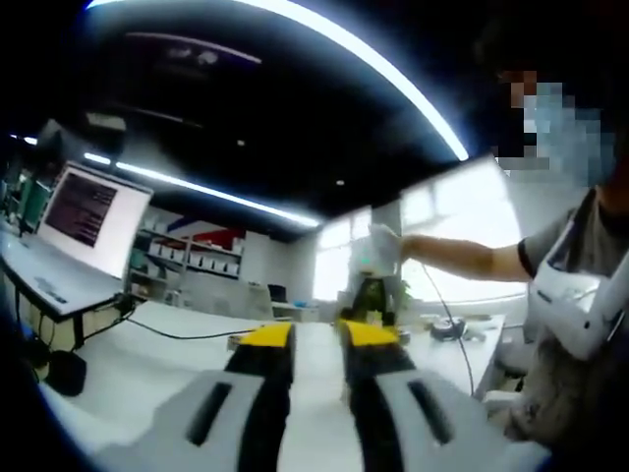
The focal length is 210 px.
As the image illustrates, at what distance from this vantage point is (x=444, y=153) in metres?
2.45

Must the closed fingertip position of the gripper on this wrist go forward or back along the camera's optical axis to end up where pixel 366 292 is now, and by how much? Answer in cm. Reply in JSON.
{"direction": "forward", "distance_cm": 22.1}

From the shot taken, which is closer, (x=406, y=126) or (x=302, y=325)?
(x=302, y=325)

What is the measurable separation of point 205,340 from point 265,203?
4.15m

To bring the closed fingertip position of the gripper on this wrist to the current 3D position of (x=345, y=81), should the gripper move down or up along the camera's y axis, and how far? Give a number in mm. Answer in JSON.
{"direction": "up", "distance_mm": 1672}

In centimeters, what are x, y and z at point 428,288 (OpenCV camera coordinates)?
(145.0, 72.8, 238.7)

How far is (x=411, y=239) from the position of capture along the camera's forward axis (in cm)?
37.7

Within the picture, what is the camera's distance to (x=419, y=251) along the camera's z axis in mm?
364

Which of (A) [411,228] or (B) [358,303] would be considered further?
(A) [411,228]

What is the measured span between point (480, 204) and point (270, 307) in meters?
2.82

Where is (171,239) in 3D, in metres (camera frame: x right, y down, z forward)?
(-3.729, 0.143, 4.221)

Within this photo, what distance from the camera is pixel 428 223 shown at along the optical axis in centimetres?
265.5

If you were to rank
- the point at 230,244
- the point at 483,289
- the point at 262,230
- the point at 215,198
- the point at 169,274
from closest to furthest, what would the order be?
the point at 483,289 → the point at 169,274 → the point at 215,198 → the point at 230,244 → the point at 262,230

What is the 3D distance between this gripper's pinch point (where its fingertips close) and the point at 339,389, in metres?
0.33

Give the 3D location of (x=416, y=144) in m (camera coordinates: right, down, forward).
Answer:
(1.351, -1.245, 2.428)

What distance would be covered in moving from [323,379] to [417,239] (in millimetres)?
363

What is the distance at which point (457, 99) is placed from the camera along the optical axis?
1.54 meters

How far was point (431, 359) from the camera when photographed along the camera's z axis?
1.560 feet

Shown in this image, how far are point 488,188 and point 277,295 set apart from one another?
12.327 ft

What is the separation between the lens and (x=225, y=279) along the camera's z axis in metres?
1.50

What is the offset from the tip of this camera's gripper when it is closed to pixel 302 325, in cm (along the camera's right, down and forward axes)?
(-10.5, 54.4, 110.6)

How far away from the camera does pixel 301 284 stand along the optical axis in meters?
5.19

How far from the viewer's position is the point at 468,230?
2.09 metres

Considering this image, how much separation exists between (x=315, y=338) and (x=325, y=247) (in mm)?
3899

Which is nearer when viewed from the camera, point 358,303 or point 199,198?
point 358,303

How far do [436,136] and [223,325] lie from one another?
3.00 metres

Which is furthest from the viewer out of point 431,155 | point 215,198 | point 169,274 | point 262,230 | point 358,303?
point 262,230
